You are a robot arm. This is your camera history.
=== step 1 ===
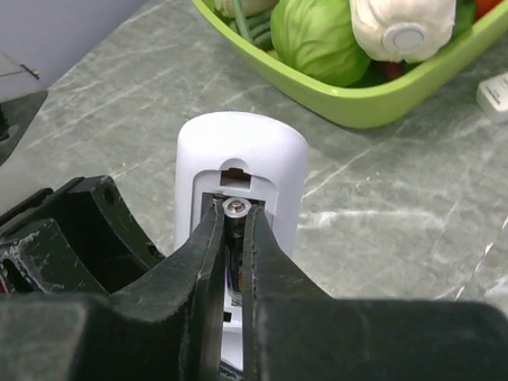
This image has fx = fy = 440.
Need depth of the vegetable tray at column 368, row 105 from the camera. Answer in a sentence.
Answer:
That's 0.335 meters.
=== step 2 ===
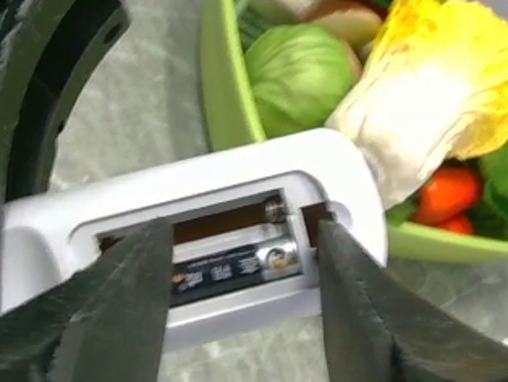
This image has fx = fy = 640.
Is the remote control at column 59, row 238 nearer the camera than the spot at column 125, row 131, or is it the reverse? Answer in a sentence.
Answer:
It looks like the remote control at column 59, row 238 is nearer.
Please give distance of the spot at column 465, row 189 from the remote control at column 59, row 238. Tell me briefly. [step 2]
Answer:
Roughly 0.415 meters in a straight line.
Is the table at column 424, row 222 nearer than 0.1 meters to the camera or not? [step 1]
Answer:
No
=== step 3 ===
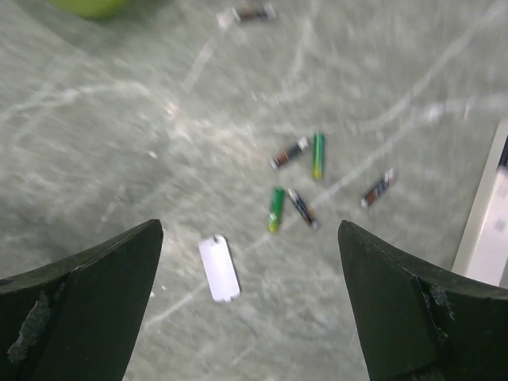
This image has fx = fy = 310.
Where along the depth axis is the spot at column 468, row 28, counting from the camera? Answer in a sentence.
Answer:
It's roughly 0.302 meters from the lens.
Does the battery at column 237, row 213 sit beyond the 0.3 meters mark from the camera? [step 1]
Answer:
No
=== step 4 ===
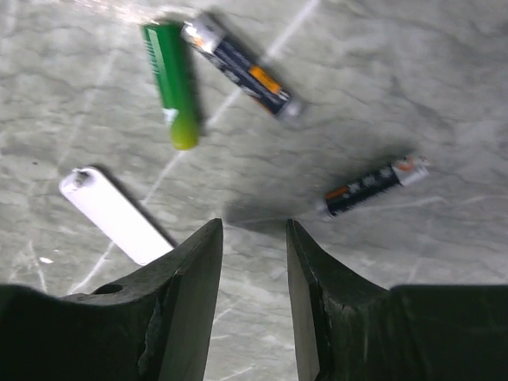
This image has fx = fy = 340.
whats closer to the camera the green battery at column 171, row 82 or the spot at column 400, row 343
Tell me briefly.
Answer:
The spot at column 400, row 343, I think.
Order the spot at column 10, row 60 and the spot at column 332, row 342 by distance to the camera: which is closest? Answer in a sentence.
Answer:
The closer one is the spot at column 332, row 342.
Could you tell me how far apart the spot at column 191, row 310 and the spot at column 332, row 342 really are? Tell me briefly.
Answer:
Best guess: 0.052 meters.
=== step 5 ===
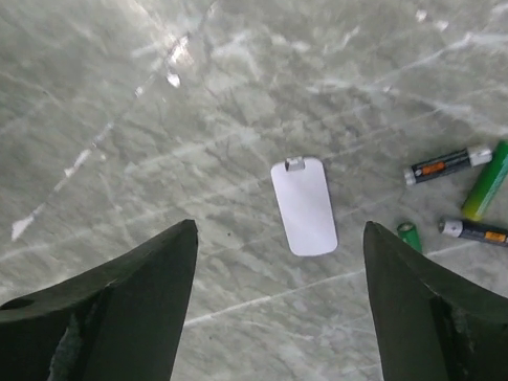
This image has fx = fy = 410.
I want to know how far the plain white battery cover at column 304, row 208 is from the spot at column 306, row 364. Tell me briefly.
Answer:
~0.120 meters
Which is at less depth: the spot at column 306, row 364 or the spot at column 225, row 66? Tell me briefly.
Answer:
the spot at column 225, row 66
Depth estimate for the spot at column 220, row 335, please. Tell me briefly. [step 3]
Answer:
Roughly 0.303 meters.
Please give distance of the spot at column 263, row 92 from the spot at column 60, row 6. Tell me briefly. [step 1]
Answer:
Estimated: 0.303 meters.
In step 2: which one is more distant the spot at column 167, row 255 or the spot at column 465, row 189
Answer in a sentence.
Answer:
I think the spot at column 465, row 189.
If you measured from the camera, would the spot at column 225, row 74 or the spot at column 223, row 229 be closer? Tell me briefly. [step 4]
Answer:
Should be the spot at column 225, row 74.
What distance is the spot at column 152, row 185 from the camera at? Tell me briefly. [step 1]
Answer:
Close to 0.430 meters.
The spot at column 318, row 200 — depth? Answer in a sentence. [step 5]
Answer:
I'd say 0.219 meters.
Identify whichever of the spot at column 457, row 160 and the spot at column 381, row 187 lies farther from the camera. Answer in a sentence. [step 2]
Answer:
My answer is the spot at column 457, row 160.
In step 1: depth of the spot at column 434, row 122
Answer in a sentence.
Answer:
It's roughly 0.384 meters from the lens.
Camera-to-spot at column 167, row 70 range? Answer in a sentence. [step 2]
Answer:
I'd estimate 0.491 meters.
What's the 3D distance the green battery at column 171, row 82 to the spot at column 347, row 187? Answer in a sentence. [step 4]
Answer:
I'd say 0.073 meters.
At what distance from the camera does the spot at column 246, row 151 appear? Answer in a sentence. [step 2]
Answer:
The camera is 0.155 meters from the spot at column 246, row 151.
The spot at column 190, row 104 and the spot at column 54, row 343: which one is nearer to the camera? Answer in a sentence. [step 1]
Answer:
Pretty sure it's the spot at column 54, row 343.
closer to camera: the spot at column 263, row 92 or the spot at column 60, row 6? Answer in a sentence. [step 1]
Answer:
The spot at column 263, row 92 is nearer the lens.
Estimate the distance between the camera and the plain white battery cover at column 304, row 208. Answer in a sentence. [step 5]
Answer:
The camera is 0.222 meters from the plain white battery cover at column 304, row 208.
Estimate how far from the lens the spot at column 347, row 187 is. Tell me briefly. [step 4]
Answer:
Somewhere near 0.128 meters.
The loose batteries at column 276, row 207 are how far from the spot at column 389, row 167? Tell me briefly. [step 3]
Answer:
0.116 meters
